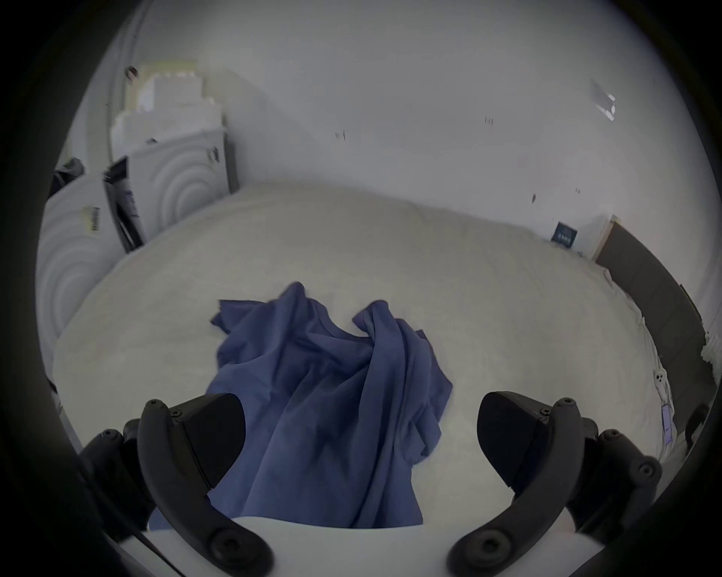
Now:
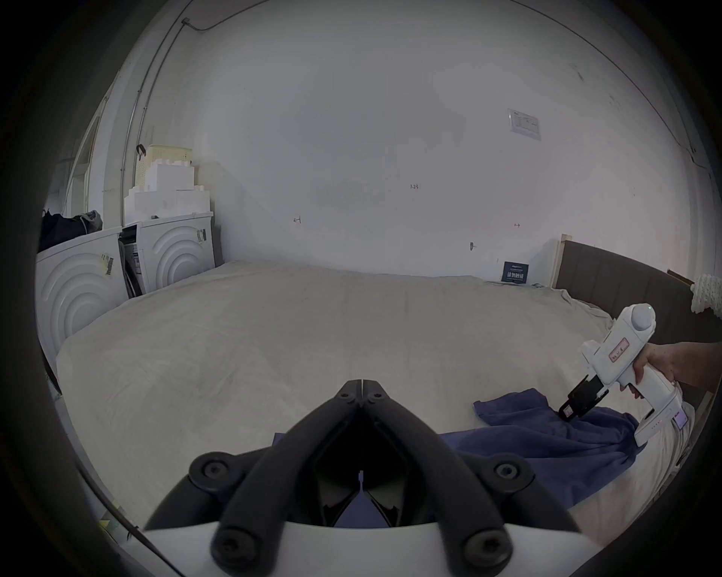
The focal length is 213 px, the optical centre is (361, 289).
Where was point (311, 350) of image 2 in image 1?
[435, 329]
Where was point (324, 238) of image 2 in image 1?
[374, 159]
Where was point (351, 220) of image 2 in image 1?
[410, 142]
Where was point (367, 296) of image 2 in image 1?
[449, 242]
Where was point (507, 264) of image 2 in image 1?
[559, 225]
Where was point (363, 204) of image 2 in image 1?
[427, 126]
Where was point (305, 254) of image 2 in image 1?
[348, 175]
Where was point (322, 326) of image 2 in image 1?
[427, 287]
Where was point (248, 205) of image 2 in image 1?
[273, 116]
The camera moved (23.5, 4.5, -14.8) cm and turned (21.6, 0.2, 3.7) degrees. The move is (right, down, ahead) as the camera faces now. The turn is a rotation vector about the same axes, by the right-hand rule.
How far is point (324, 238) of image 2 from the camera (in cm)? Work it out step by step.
Match in image 1: (374, 159)
Lens distortion: too large to triangulate
Depth ≈ 116.2 cm
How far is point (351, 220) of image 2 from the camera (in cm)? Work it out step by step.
Match in image 1: (410, 142)
Lens distortion: too large to triangulate
Depth ≈ 110.7 cm
